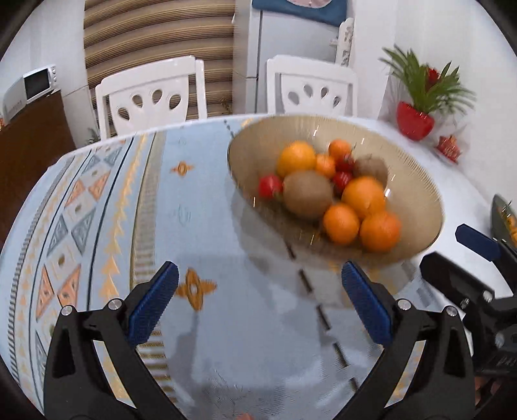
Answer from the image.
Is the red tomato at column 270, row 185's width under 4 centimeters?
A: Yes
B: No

A: Yes

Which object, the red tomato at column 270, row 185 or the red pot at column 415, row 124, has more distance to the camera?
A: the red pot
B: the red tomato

A: the red pot

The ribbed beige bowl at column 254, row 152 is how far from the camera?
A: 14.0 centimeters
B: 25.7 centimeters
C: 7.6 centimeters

B: 25.7 centimeters

